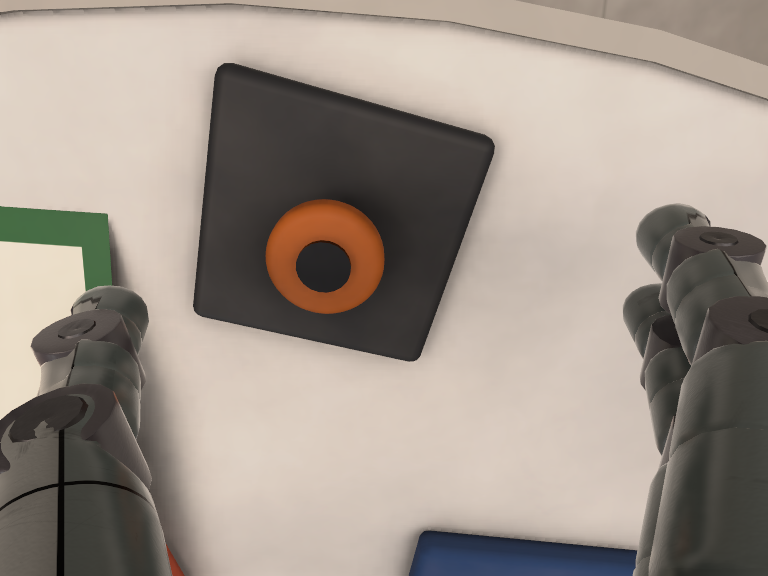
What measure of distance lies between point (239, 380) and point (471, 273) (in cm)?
12.0

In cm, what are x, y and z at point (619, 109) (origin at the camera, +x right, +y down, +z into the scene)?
(8.5, -6.4, 16.7)

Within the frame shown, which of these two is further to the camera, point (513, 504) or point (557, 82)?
point (513, 504)

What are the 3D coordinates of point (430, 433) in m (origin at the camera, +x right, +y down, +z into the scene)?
(0.024, 0.074, 0.237)

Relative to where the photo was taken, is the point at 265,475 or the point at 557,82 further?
the point at 265,475

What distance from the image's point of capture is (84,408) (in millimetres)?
79

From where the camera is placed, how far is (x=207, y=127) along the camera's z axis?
0.556 ft

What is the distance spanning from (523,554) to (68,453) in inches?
10.38

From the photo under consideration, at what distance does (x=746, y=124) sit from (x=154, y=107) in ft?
0.71

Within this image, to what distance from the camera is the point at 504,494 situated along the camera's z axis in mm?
257

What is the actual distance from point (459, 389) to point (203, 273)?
0.13 metres

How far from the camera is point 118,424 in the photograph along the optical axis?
8.0cm

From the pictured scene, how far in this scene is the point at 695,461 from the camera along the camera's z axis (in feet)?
0.17

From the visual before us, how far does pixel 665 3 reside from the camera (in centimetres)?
79.2

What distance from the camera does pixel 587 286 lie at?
19.8cm

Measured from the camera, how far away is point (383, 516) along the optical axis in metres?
0.27

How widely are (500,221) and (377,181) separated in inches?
2.09

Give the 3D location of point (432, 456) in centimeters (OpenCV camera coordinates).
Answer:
(2.5, 8.8, 24.4)

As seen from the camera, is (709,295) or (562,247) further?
(562,247)

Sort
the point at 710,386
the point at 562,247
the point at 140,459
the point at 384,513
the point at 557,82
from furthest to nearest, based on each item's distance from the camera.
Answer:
the point at 384,513
the point at 562,247
the point at 557,82
the point at 140,459
the point at 710,386

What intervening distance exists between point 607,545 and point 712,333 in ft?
0.87

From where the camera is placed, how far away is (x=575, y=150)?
6.79 inches

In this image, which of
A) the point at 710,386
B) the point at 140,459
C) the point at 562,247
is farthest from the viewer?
the point at 562,247
